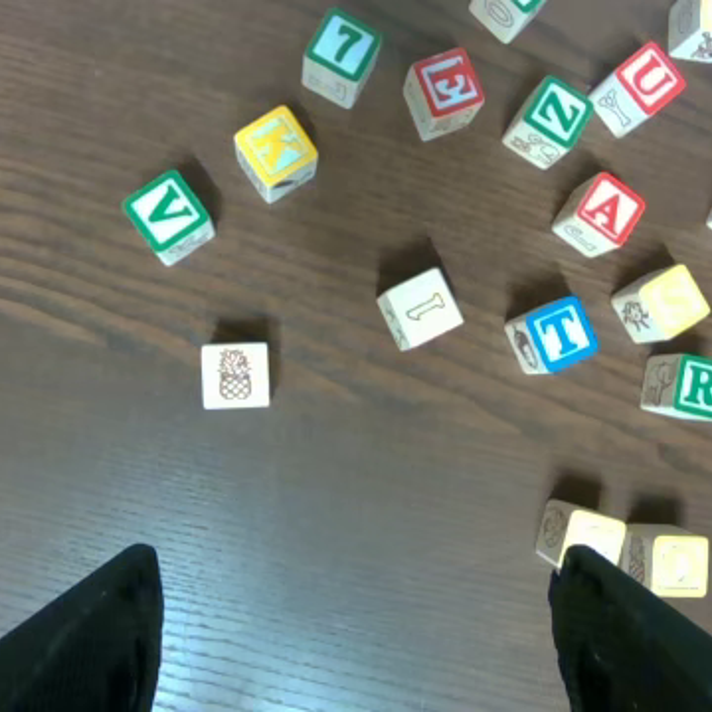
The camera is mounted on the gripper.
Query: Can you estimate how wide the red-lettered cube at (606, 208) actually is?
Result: Roughly 35 mm.
